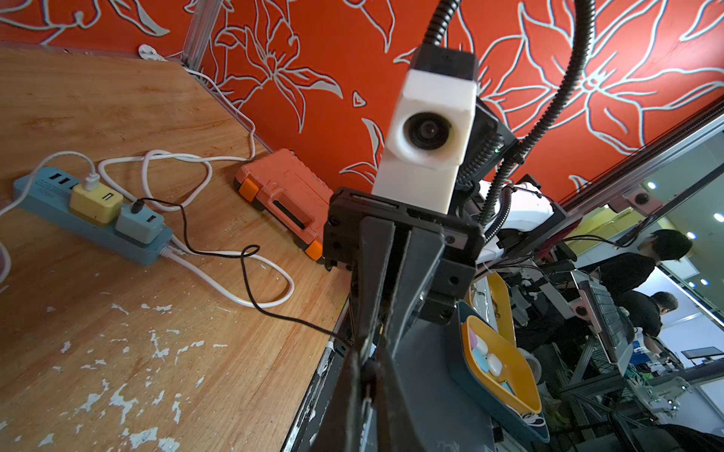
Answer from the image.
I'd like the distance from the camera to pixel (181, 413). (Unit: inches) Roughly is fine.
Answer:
12 in
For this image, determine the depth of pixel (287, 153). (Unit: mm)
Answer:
668 mm
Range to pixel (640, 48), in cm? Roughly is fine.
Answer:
52 cm
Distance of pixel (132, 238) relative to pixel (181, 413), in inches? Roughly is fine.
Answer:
9 in
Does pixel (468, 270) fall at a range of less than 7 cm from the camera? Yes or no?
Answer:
no
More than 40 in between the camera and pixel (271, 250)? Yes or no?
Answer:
no
